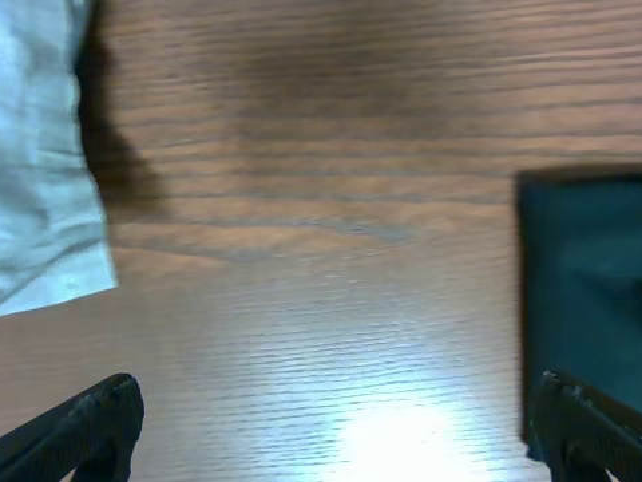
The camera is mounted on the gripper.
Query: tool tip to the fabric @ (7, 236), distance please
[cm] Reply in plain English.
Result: The straight-line distance between the gripper tips and the fabric @ (7, 236) is 16.3 centimetres.
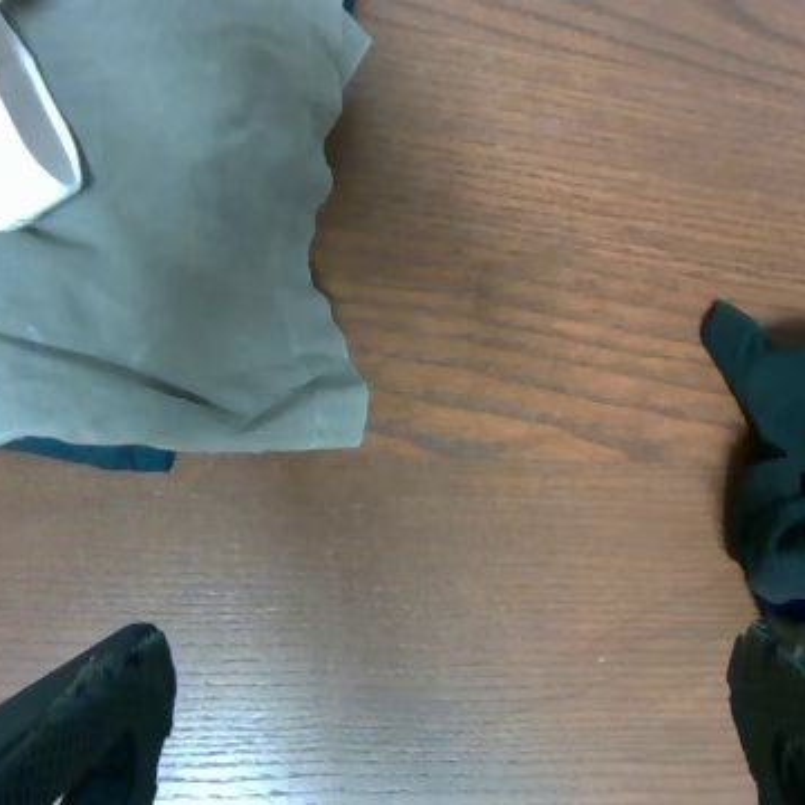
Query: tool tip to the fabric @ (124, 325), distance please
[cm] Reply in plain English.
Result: The straight-line distance between the gripper tips and the fabric @ (124, 325) is 15.5 centimetres.
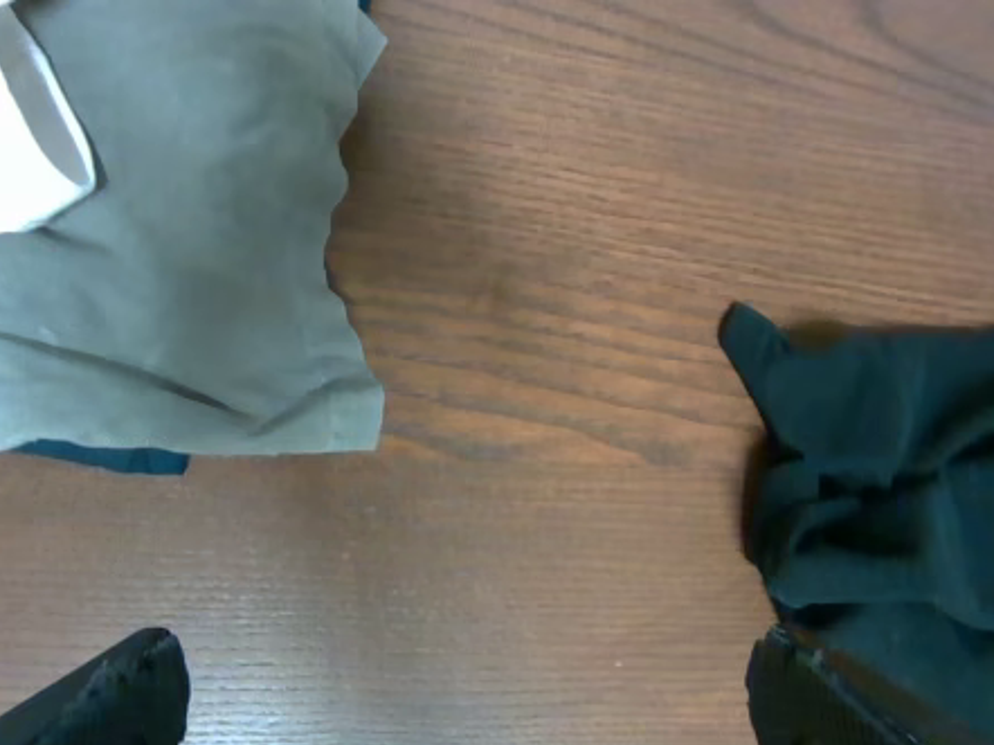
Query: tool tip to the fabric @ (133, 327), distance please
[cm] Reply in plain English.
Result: The straight-line distance between the gripper tips and the fabric @ (133, 327) is 15.5 centimetres.
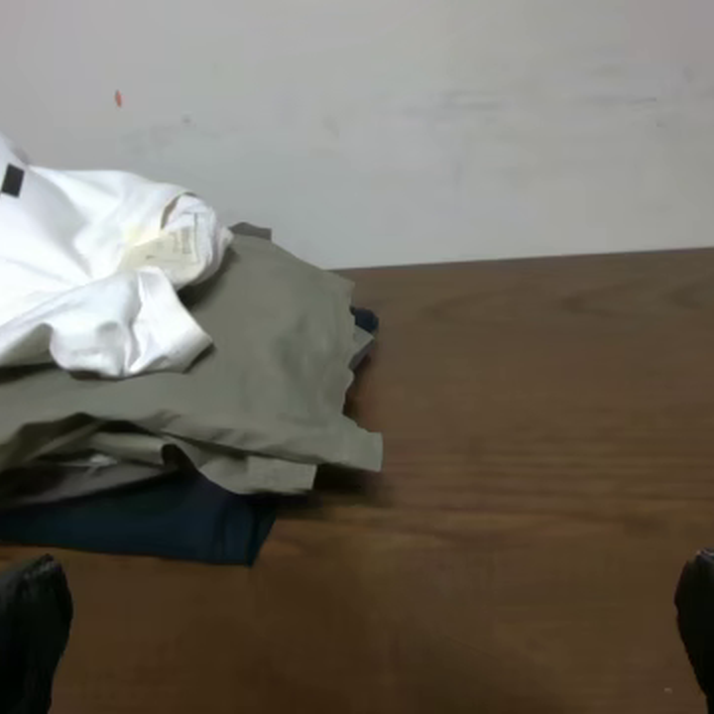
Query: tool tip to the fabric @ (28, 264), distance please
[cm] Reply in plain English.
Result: The straight-line distance between the gripper tips and the fabric @ (28, 264) is 33.3 centimetres.
